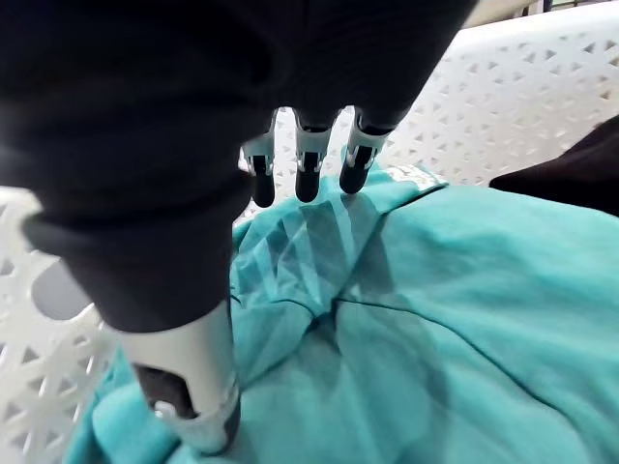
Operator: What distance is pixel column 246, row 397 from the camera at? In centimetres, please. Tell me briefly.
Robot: Seen from the camera, pixel column 246, row 397 lies at a depth of 9.7 cm.
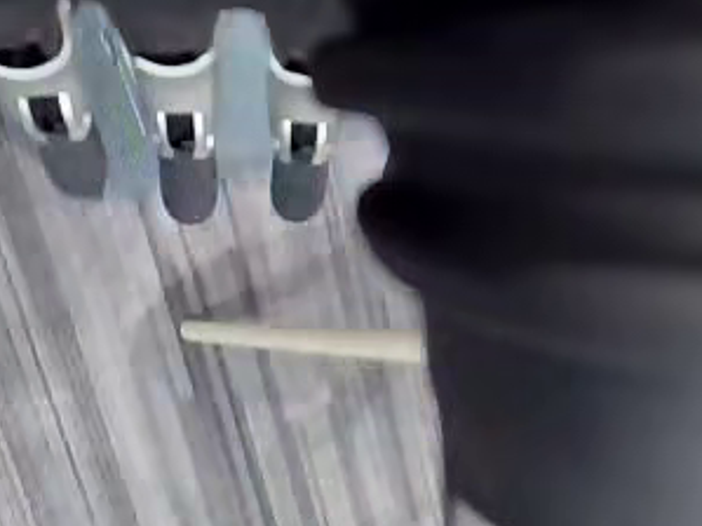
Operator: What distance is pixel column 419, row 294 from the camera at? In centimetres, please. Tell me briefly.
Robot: Seen from the camera, pixel column 419, row 294 lies at a depth of 6.6 cm.
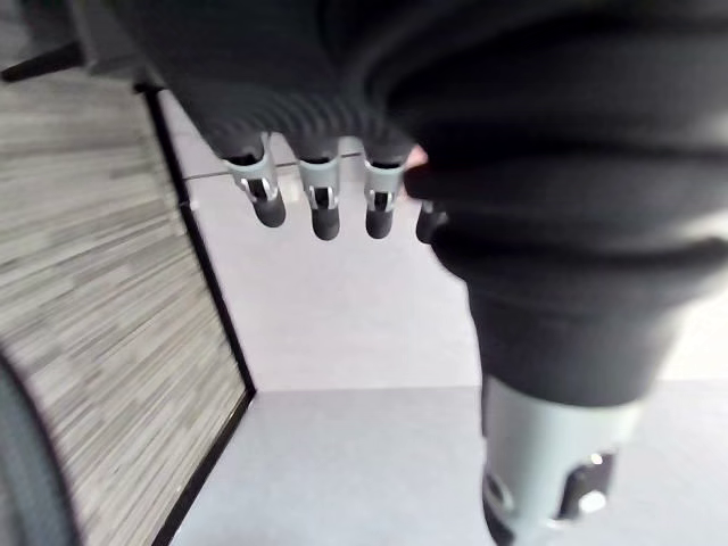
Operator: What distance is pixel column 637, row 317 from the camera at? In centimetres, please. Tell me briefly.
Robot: Seen from the camera, pixel column 637, row 317 lies at a depth of 7.1 cm.
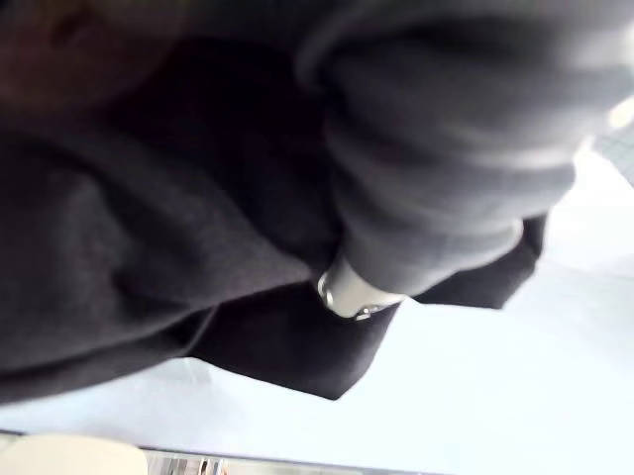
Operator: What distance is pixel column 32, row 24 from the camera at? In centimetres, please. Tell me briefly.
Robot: Seen from the camera, pixel column 32, row 24 lies at a depth of 7.9 cm.
